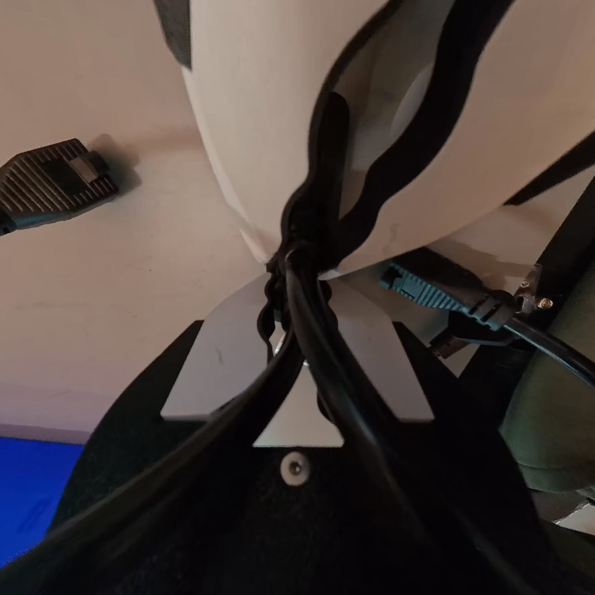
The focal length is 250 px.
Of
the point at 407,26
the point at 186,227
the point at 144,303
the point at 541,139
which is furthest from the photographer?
the point at 144,303

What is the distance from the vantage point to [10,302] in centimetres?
18.4

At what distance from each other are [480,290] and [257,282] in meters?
0.114

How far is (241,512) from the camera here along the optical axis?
1.71 inches

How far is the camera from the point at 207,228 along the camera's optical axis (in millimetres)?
157

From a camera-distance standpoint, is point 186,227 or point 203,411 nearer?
point 203,411

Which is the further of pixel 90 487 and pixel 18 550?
pixel 18 550

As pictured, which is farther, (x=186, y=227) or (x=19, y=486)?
(x=19, y=486)

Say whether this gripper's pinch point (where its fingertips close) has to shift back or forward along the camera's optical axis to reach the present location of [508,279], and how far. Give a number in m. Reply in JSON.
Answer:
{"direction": "forward", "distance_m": 0.029}

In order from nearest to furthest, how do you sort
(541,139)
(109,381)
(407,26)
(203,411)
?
(541,139) → (203,411) → (407,26) → (109,381)

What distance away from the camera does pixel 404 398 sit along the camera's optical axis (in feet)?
0.219

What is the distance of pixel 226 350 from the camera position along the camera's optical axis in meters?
0.080

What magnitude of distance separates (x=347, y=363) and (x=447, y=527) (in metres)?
0.034

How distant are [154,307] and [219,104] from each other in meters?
0.175

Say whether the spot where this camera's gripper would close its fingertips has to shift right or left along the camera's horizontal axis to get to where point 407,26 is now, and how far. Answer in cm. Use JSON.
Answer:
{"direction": "right", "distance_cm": 4.9}

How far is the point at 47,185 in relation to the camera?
0.114m

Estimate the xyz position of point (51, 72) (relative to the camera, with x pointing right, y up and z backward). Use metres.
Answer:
(-0.118, 0.108, -0.120)

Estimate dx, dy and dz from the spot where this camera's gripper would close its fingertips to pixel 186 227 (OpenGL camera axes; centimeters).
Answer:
(-6.9, 3.3, -1.4)

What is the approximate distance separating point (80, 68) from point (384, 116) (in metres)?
0.149

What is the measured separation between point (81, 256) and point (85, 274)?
13 millimetres

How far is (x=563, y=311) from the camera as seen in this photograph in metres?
0.199

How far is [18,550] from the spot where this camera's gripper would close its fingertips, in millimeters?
307

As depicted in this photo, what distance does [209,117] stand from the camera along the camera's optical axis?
0.152ft

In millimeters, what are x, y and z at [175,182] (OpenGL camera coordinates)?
(-70, 66, -144)

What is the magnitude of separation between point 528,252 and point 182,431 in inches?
8.45

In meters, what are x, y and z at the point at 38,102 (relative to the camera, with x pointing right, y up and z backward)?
(-0.130, 0.098, -0.126)

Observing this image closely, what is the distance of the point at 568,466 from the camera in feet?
0.777
